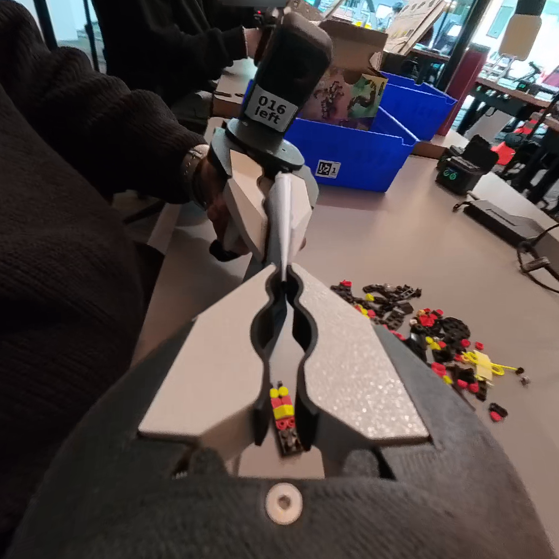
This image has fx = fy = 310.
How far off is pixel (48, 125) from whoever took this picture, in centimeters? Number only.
32.3
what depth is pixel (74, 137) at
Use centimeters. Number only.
33.3
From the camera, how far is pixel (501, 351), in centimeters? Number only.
33.5
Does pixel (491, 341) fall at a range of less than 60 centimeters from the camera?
yes
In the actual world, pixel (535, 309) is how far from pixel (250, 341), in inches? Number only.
18.9
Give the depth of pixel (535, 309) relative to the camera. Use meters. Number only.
0.406
